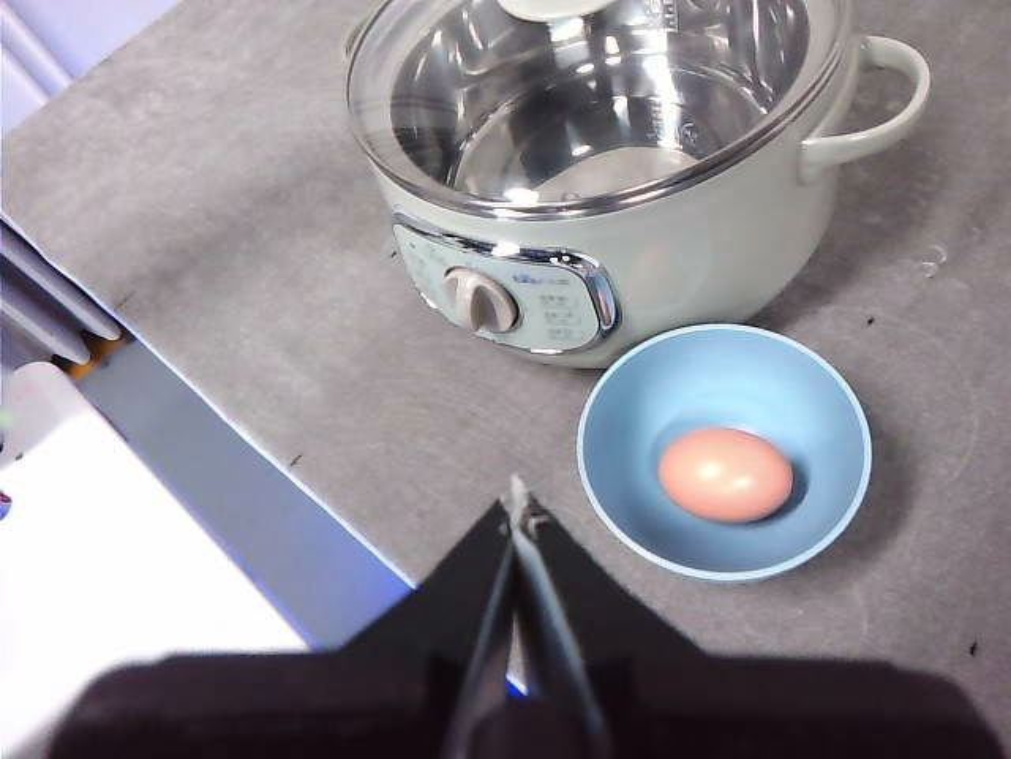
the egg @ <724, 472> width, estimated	2.3 in
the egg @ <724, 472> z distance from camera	12.6 in
